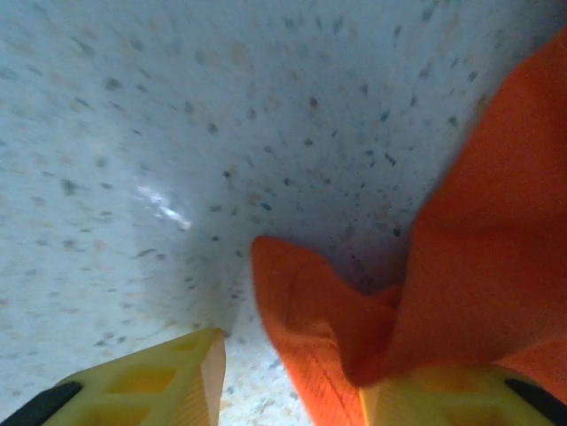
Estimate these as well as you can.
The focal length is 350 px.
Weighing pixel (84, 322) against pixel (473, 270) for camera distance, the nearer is pixel (473, 270).
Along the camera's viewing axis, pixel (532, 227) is 2.9 in out.
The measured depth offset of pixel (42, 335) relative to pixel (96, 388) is 1.6 in.
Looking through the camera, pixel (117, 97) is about 3.1 in away.
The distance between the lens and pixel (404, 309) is 2.8 in.
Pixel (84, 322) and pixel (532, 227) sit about 4.7 in from each other.
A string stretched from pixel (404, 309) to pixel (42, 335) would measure 4.1 in.
